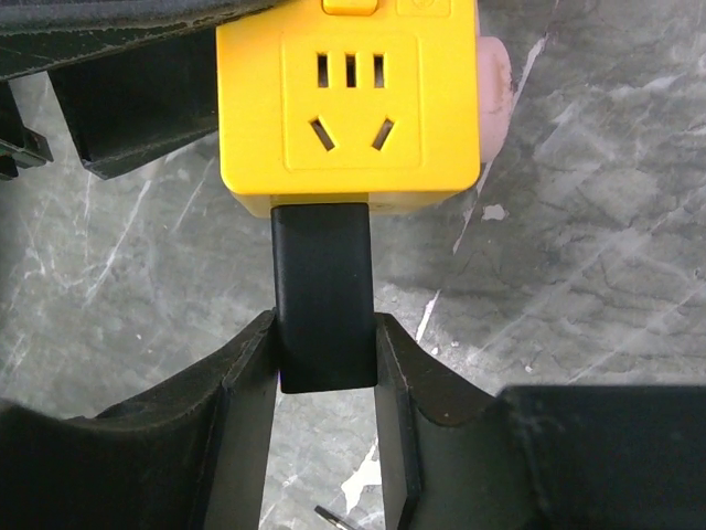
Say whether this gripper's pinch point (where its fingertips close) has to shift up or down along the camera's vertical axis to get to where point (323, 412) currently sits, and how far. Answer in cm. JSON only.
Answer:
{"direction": "down", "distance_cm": 5.1}

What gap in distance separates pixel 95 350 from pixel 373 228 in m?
0.202

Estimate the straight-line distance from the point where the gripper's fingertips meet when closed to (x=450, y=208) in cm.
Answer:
7.3

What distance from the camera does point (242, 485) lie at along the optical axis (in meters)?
0.097

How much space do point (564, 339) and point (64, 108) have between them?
0.191m

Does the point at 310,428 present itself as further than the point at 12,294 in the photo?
No

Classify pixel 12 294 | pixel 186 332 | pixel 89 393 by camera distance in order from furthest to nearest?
pixel 12 294 > pixel 89 393 > pixel 186 332

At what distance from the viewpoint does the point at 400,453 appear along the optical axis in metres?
0.082

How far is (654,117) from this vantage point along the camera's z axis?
156mm

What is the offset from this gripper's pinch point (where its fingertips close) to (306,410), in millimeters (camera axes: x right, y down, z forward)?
(-15, 51, 79)

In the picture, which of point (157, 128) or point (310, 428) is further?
point (310, 428)

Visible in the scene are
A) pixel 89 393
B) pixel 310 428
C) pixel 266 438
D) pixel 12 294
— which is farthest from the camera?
pixel 12 294

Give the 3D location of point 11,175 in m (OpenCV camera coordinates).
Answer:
(-0.104, -0.027, 0.143)

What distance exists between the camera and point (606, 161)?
164mm

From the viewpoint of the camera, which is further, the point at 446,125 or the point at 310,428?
the point at 310,428

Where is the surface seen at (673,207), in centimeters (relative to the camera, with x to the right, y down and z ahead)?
(10.5, -1.9, 15.7)

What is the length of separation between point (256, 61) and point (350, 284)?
0.199 feet

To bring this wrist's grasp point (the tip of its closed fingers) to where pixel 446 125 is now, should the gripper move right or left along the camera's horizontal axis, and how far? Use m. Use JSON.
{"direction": "right", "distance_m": 0.029}

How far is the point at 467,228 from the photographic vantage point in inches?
7.35

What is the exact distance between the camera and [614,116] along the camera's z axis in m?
0.161

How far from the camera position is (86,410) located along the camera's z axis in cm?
30.3

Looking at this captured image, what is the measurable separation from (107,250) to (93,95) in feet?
0.474

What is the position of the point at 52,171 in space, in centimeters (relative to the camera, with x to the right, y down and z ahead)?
(-18.7, -5.8, 29.3)

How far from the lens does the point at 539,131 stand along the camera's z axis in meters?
0.172

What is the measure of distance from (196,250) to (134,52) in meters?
0.112

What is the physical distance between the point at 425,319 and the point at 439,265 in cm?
2.3

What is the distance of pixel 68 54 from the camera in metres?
0.092
